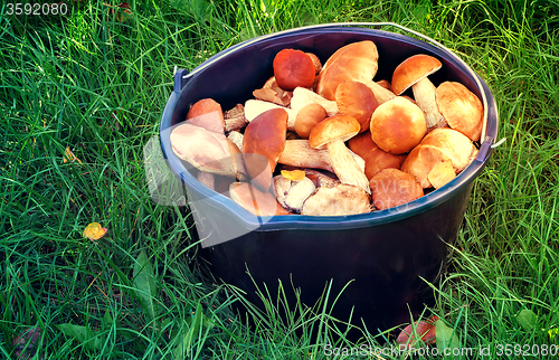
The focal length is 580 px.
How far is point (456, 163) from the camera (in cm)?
57.0
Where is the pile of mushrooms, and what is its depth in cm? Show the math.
Location: (334, 136)
Opposite edges: (176, 152), (482, 119)
Apparent span = √((482 − 176)² + (152 − 119)²) = 308 px
Real span ≈ 31.5 cm
Depth = focal length × real span ÷ apparent span = 580 × 31.5 ÷ 308 = 59.3 cm
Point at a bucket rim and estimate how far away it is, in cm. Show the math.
Location: (338, 220)
Opposite edges: (170, 163), (495, 123)
Apparent span = √((495 − 170)² + (163 − 123)²) = 327 px
Real span ≈ 28.2 cm
Depth = focal length × real span ÷ apparent span = 580 × 28.2 ÷ 327 = 50.0 cm
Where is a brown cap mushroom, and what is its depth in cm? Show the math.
Location: (264, 145)
Opposite edges: (256, 185), (273, 109)
Apparent span = √((273 − 256)² + (185 − 109)²) = 78 px
Real span ≈ 7.6 cm
Depth = focal length × real span ÷ apparent span = 580 × 7.6 ÷ 78 = 56.5 cm
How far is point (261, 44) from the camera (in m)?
0.681
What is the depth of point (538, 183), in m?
0.704
